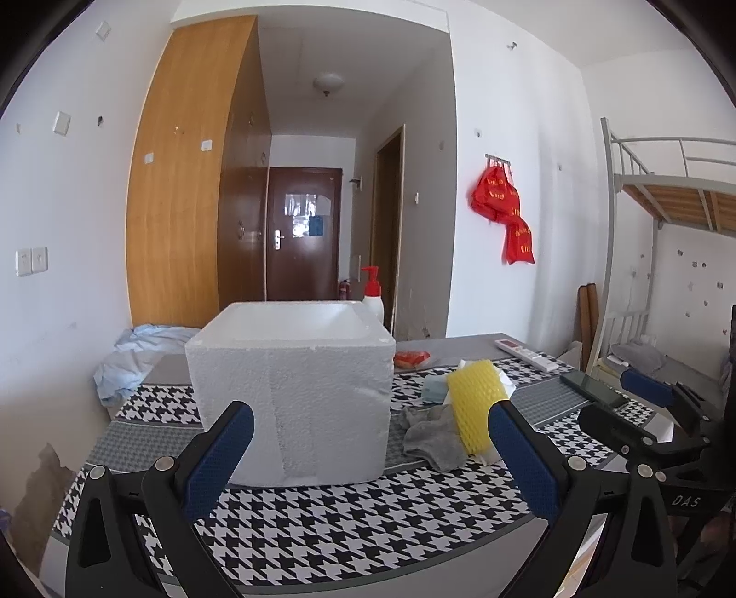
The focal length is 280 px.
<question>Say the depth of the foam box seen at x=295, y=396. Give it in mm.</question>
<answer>Close to 222 mm.</answer>
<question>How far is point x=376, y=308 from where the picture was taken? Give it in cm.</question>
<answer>Depth: 48.7 cm.</answer>
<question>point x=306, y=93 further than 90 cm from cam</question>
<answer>yep</answer>
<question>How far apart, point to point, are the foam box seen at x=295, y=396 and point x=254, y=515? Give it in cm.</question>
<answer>Roughly 13.5 cm in a straight line.</answer>
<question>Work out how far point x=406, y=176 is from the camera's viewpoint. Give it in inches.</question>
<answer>Its depth is about 79.7 in.</answer>
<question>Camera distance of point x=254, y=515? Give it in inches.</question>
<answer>Point x=254, y=515 sits about 8.2 in away.</answer>
